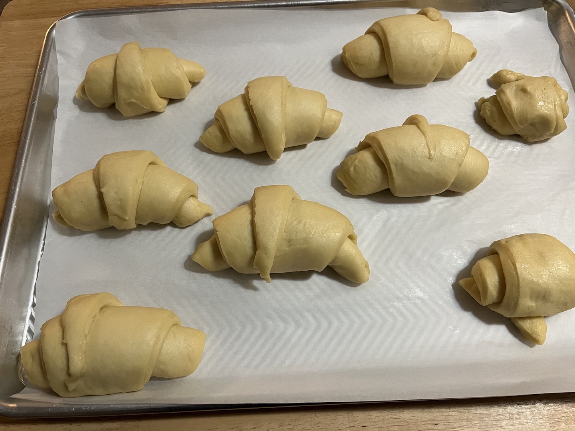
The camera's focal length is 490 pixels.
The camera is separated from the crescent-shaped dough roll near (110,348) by 32.3 cm.
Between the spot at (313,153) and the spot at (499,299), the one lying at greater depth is the spot at (313,153).
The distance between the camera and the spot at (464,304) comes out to 37.6 cm.
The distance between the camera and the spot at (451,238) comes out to 40.0 cm.
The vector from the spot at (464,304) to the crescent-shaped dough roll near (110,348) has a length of 25.8 cm.
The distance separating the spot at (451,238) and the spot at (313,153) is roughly 13.7 cm.
